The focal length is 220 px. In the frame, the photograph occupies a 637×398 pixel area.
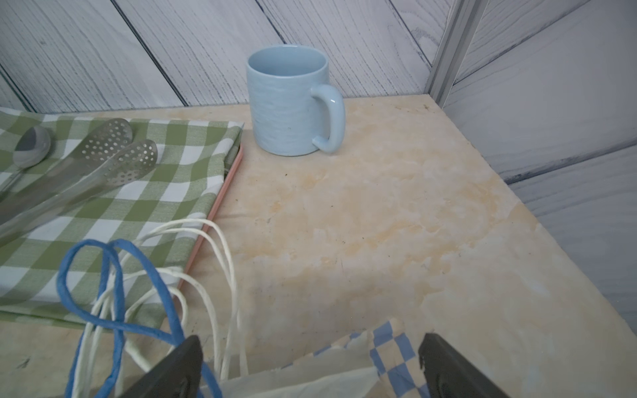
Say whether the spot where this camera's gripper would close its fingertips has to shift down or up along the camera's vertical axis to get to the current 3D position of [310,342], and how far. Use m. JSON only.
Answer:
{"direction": "down", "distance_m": 0.032}

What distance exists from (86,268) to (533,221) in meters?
0.396

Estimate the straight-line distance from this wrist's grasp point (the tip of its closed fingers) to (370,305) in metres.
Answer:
0.086

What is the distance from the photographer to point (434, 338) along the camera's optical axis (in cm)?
8.7

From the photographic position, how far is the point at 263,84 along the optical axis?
207 millimetres

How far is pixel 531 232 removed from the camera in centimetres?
21.4

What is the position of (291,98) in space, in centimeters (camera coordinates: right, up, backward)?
(-2.2, 10.2, -21.5)

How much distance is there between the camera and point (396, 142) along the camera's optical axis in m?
0.290

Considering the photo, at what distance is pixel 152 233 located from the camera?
0.577ft

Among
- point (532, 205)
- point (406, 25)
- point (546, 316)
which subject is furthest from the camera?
point (406, 25)

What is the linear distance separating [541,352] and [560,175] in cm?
18.3

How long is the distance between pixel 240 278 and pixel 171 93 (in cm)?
30.2

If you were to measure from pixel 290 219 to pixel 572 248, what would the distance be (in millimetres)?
280

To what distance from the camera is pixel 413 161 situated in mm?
268

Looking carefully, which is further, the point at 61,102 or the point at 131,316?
the point at 61,102

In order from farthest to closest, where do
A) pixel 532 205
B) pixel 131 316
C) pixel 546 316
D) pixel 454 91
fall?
1. pixel 454 91
2. pixel 532 205
3. pixel 546 316
4. pixel 131 316

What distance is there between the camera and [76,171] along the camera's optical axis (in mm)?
220

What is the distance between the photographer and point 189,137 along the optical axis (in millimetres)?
246

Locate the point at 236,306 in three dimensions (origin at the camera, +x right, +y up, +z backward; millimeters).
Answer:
(-55, -61, -155)

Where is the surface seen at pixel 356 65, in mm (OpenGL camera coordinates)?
(63, 205, -335)

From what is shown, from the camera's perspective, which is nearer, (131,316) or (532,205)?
(131,316)

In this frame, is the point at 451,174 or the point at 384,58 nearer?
the point at 451,174

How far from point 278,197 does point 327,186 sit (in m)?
0.053

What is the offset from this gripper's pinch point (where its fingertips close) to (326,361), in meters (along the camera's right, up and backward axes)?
(0.007, -0.035, -0.042)

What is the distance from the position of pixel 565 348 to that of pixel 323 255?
18.0cm

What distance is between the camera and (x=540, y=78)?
0.253 metres

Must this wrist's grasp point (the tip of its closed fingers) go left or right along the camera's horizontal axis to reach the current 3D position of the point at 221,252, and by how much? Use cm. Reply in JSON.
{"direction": "left", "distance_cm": 7.7}
